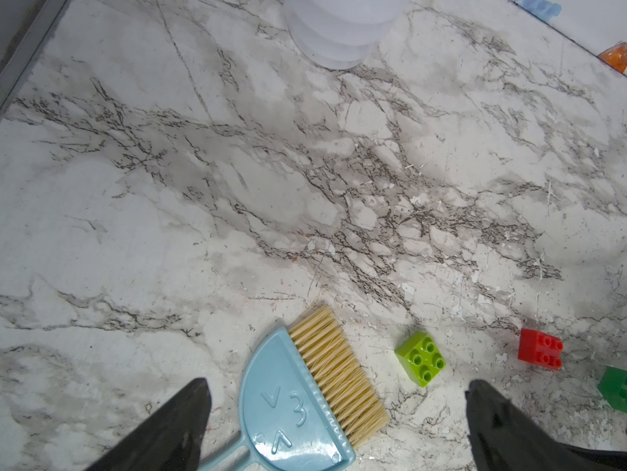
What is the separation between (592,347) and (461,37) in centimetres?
38.3

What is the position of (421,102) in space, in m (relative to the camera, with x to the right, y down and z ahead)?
(0.123, -0.140, 0.290)

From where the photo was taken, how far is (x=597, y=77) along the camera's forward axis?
1.147ft

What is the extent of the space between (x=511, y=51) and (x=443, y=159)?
0.625ft

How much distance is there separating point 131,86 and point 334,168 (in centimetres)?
18.6

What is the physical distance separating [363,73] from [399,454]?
13.93 inches

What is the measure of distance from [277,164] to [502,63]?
1.045 feet

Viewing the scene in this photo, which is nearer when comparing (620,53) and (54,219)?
(54,219)

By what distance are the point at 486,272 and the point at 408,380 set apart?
0.450 ft

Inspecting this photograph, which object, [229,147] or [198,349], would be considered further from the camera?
[229,147]

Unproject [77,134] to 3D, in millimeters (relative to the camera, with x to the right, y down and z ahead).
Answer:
(-187, -76, 230)

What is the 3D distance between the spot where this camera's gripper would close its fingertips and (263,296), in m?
0.15

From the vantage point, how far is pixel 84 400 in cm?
20.3

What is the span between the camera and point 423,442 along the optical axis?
23.5 cm

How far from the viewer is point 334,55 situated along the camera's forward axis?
25.3 centimetres

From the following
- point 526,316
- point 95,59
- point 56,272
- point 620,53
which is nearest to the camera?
point 56,272

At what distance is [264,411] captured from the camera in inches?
8.44

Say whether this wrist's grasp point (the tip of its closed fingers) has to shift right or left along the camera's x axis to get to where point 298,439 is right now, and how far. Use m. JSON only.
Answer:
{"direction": "left", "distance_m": 0.020}

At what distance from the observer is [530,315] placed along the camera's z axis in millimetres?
273

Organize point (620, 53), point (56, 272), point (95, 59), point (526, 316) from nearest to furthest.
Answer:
point (56, 272) → point (95, 59) → point (526, 316) → point (620, 53)

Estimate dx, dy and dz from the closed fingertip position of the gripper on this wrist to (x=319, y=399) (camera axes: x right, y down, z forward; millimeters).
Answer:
(-3, 75, 123)

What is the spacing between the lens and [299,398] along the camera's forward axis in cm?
21.8

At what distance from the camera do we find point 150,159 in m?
0.24

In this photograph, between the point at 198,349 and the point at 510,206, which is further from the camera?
the point at 510,206

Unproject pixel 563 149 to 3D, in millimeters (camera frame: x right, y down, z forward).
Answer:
(327, -105, 318)

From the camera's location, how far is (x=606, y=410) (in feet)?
0.89

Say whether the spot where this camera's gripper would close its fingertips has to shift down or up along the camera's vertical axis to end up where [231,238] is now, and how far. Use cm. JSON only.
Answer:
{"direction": "up", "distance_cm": 4.9}
